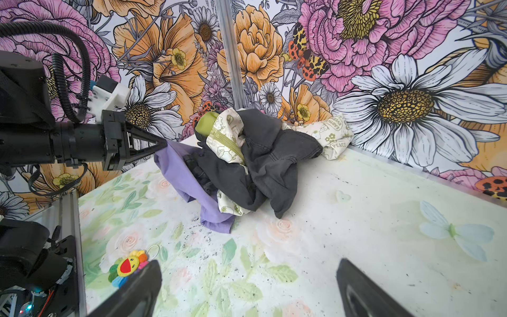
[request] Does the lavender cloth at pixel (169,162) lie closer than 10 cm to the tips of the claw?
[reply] No
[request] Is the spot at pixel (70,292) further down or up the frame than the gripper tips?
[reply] Down
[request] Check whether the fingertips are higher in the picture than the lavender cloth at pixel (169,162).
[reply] No
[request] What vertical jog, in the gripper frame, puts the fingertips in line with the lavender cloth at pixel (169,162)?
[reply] Down 7.0 cm
